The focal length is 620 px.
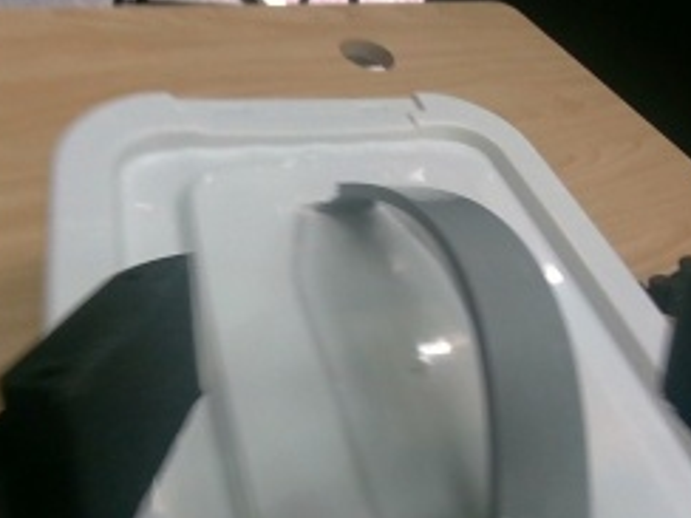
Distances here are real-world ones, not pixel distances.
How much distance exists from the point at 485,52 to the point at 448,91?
0.10 meters

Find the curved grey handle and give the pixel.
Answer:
(499, 346)

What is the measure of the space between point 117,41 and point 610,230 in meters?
0.39

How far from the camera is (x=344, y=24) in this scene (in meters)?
0.57

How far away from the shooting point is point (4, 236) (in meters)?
0.32

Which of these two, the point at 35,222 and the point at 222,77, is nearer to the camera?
the point at 35,222

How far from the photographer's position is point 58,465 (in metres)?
0.07

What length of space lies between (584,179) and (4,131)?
0.41 meters

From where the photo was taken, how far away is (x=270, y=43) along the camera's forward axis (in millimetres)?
514

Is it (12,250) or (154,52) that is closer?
(12,250)

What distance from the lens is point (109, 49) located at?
454 millimetres

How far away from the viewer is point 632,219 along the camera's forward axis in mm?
469

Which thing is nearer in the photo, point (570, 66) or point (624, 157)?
point (624, 157)

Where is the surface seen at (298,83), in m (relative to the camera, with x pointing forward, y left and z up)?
(0.485, 0.036, 0.136)

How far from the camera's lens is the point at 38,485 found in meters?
0.07

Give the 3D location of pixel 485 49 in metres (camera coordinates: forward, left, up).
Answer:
(0.608, -0.140, 0.208)

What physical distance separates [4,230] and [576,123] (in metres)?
0.46

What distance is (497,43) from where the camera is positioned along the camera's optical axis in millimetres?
620
